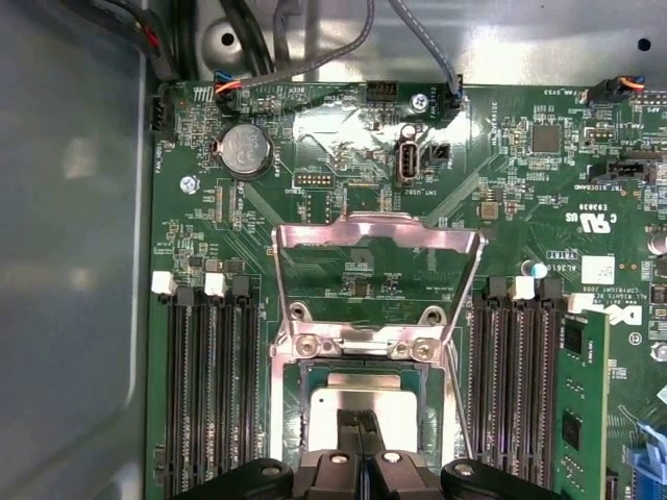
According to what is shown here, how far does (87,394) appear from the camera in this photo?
13.7 centimetres

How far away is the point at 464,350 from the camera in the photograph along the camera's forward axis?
16.6cm

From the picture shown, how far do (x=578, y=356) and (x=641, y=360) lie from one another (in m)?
0.041

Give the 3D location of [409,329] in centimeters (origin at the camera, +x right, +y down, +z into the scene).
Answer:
(3.0, 3.0, 16.3)

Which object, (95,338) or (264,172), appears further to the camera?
(264,172)

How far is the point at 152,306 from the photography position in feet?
0.558

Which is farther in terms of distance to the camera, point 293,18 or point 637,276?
point 293,18

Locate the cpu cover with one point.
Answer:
(375, 232)

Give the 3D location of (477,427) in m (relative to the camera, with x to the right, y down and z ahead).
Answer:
(0.058, 0.070, 0.165)

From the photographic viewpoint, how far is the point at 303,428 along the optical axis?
0.165 meters

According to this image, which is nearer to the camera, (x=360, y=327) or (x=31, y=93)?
(x=31, y=93)

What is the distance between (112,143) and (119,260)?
0.142 ft

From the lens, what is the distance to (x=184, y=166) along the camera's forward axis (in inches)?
6.77

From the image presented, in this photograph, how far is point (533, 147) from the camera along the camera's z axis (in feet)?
0.548

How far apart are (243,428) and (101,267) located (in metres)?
0.085

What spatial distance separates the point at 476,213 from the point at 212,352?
0.122m

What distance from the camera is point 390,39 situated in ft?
0.600

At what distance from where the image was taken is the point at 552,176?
16.7cm
